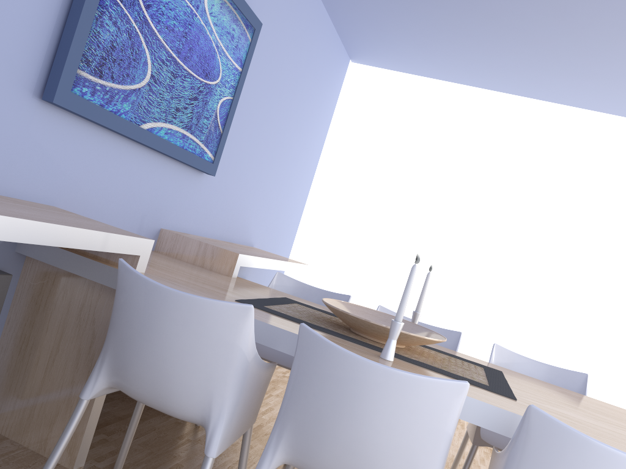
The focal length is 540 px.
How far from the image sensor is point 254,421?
175 centimetres

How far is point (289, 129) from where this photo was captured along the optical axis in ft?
13.3

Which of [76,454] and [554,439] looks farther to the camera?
[76,454]

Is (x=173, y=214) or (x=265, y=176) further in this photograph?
(x=265, y=176)

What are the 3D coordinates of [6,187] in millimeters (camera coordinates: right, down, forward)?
(-1044, -159, 1846)

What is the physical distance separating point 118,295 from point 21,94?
800 millimetres

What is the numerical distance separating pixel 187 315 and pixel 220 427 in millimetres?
322

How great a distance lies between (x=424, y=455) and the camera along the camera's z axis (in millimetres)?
1298

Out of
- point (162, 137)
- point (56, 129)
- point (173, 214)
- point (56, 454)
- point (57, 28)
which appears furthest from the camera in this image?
point (173, 214)

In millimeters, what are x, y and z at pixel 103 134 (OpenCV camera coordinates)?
(-856, -408, 2211)

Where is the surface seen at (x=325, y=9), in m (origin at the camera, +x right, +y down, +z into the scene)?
(0.09, -1.68, 4.04)

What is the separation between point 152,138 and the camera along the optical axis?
2.41 metres

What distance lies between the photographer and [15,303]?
6.58 feet

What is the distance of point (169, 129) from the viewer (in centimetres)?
251

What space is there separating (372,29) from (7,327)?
129 inches

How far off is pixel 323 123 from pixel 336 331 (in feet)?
10.1

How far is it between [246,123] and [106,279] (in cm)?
177

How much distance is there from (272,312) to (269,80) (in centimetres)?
205

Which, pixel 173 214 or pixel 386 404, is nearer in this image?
pixel 386 404

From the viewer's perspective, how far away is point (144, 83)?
2255 mm

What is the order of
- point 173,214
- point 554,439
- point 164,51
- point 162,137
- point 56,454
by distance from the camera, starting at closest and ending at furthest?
point 554,439 < point 56,454 < point 164,51 < point 162,137 < point 173,214

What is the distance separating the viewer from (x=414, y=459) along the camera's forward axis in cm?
130

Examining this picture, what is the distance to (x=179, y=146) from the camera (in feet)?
8.61
